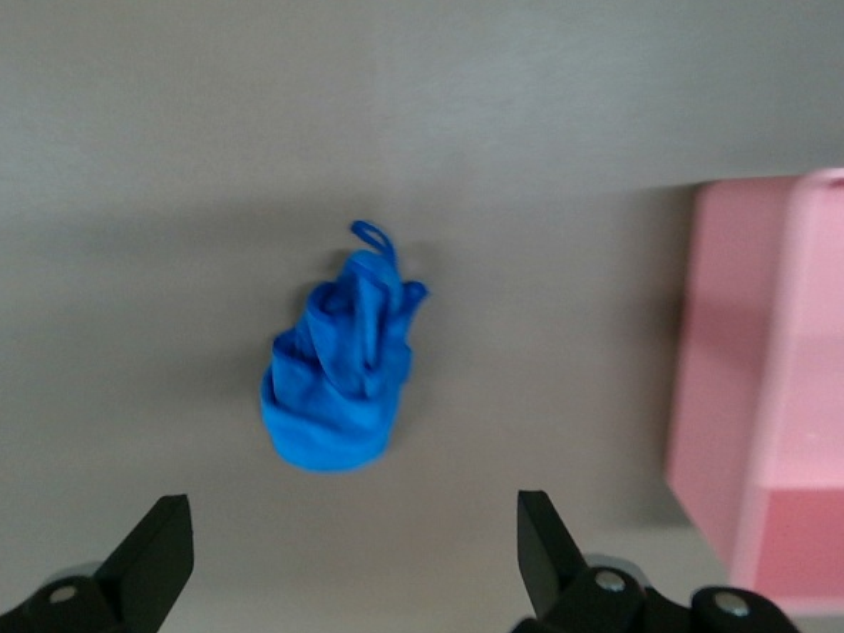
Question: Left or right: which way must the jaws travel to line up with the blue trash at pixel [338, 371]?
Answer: left

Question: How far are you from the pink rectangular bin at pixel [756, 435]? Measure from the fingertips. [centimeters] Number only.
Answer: 23.9

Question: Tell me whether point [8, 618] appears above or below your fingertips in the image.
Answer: below

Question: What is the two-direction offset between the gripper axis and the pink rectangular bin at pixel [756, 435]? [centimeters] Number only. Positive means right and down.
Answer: (20.5, 2.5)

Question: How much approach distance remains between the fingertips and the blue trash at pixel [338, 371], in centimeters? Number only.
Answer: 15.7

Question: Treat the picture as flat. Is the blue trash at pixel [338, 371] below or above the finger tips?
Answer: above

